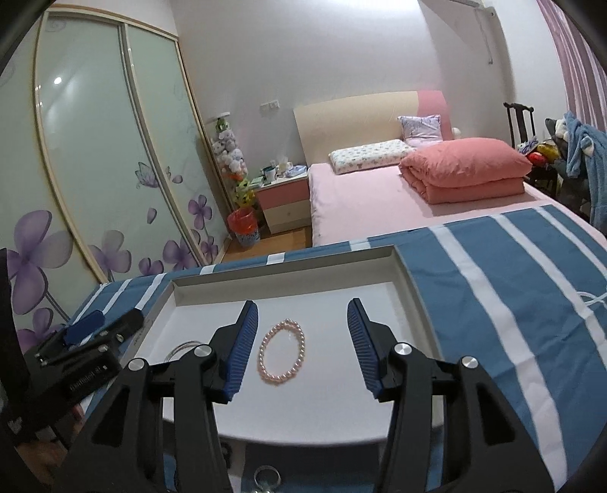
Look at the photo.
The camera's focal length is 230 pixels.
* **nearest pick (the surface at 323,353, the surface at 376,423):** The surface at 376,423
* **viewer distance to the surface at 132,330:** 14 centimetres
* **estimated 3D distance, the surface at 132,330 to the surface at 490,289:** 35 centimetres
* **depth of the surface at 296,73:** 167 centimetres
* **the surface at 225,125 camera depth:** 178 centimetres
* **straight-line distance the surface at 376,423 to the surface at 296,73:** 227 centimetres
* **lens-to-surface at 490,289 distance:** 20 centimetres
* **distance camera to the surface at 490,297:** 19 centimetres
